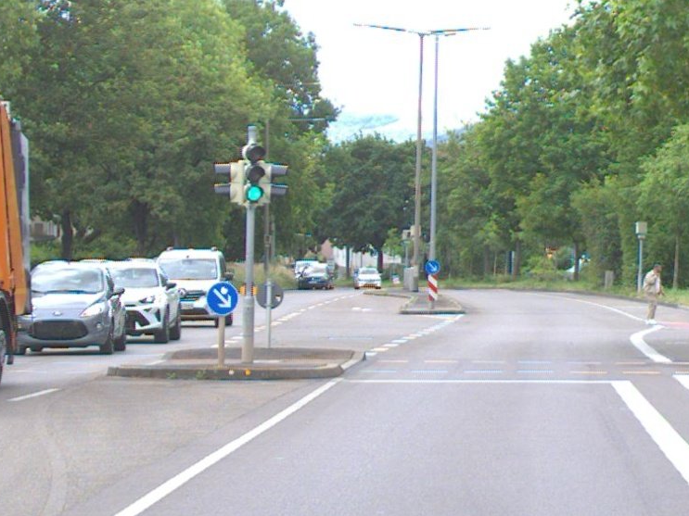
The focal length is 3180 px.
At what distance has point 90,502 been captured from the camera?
756 inches

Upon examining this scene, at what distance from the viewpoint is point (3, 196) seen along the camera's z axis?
3509 centimetres

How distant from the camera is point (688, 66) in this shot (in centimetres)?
4839

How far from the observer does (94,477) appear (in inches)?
821
